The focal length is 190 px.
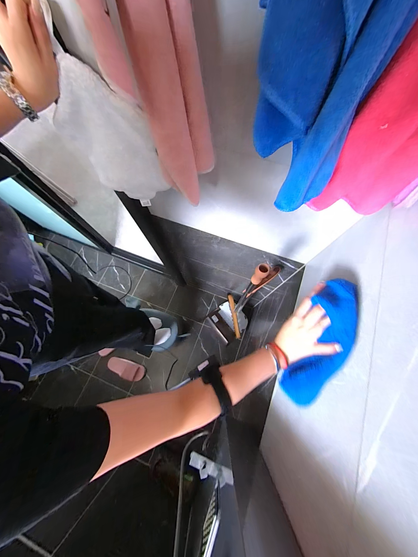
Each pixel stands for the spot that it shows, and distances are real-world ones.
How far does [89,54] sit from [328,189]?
1.339ft

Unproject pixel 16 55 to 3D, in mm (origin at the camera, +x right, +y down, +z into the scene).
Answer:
(-273, -316, 269)

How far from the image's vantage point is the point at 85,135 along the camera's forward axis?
36.2 cm

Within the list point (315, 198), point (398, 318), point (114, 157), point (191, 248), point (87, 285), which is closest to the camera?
point (398, 318)

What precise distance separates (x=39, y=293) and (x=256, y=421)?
1.862ft

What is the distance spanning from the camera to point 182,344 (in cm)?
134.3

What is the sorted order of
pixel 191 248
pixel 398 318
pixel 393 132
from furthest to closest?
pixel 191 248 → pixel 398 318 → pixel 393 132

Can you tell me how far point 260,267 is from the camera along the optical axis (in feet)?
1.396

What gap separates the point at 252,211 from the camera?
46.1cm

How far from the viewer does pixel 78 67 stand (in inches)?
11.06

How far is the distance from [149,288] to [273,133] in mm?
1415

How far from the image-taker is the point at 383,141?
19.8cm

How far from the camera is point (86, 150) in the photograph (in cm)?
38.9

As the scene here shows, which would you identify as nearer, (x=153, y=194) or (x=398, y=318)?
(x=398, y=318)

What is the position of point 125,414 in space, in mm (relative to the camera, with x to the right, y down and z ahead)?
(-114, 185, 258)

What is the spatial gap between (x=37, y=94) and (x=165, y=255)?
71.0cm

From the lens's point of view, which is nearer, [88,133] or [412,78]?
[412,78]

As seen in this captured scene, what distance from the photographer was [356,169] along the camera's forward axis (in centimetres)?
22.7

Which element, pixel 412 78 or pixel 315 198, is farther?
pixel 315 198

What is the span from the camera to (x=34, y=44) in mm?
262

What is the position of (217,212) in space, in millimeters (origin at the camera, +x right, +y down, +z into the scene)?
(22, -181, 524)

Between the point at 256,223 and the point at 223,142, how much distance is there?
0.701ft

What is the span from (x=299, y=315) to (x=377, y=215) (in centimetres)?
20.9
